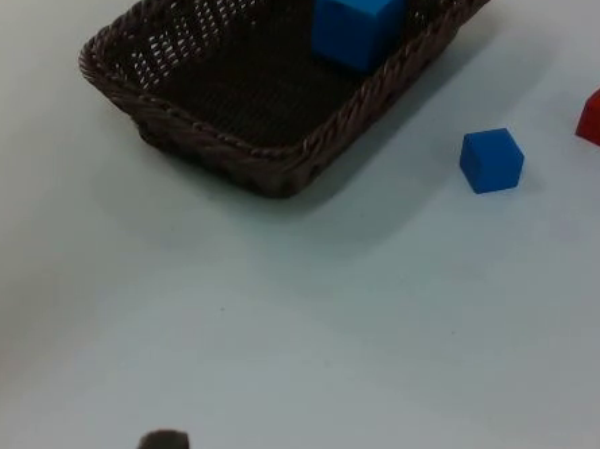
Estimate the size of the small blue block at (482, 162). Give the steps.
Real span ≈ 4.2 cm
Opposite edges: (460, 166), (524, 155)
Span in pixels = √((524 − 460)² + (166 − 155)²) = 65 px
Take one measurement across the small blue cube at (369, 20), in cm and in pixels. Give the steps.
Real span ≈ 6.8 cm
Opposite edges: (314, 3), (399, 30)
Span in pixels = √((399 − 314)² + (30 − 3)²) = 89 px
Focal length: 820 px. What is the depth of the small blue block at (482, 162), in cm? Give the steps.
Depth = focal length × real span / span in pixels = 820 × 4.2 / 65 = 53.0 cm
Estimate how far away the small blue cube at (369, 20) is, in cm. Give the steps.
Depth = focal length × real span / span in pixels = 820 × 6.8 / 89 = 62.7 cm
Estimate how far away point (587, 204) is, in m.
0.540
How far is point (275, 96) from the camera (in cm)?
61.5
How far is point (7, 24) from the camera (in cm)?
71.1
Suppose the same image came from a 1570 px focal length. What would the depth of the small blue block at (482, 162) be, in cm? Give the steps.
Depth = focal length × real span / span in pixels = 1570 × 4.2 / 65 = 101.4 cm
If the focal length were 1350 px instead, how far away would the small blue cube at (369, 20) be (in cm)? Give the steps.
Depth = focal length × real span / span in pixels = 1350 × 6.8 / 89 = 103.1 cm
